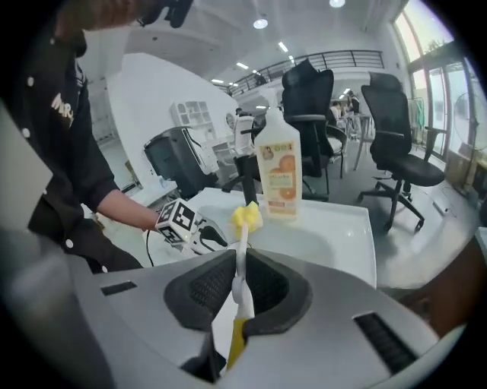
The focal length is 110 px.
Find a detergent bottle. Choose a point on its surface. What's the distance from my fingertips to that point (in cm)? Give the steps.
Where the fingertips would meet: at (237, 246), depth ≈ 10.7 cm
Detergent bottle: at (279, 178), depth ≈ 25.8 cm
Forward = object depth - fingertip depth = 25.8 - 10.7 = 15.1 cm
Right of the fingertips ≈ 9.0 cm
Down from the fingertips ≈ -8.5 cm
Straight-line distance = sqrt(forward^2 + right^2 + down^2) = sqrt(15.1^2 + 9.0^2 + (-8.5)^2) = 19.5 cm
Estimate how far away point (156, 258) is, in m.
0.32
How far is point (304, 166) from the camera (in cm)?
63.5
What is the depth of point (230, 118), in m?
3.58
